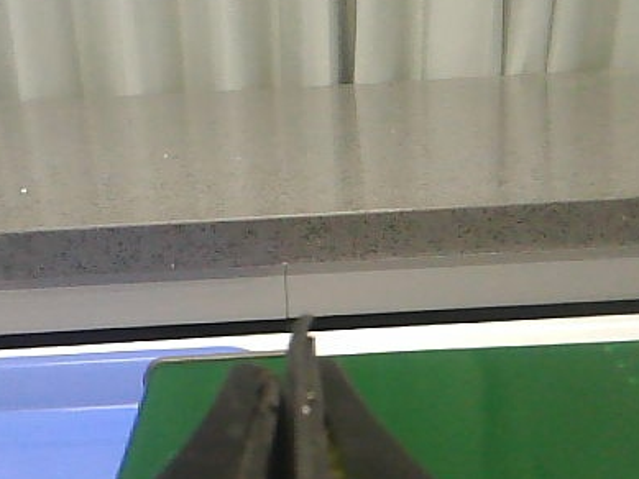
Find the distance between pixel column 391, row 10 and the camera. Answer in cm. Round it. Say it as you would aloud.

one hundred fifteen centimetres

hey which is further back, pixel column 570, row 35 or pixel column 327, row 248

pixel column 570, row 35

Which is nearer in depth, pixel column 296, row 399 or pixel column 608, row 458?

pixel column 296, row 399

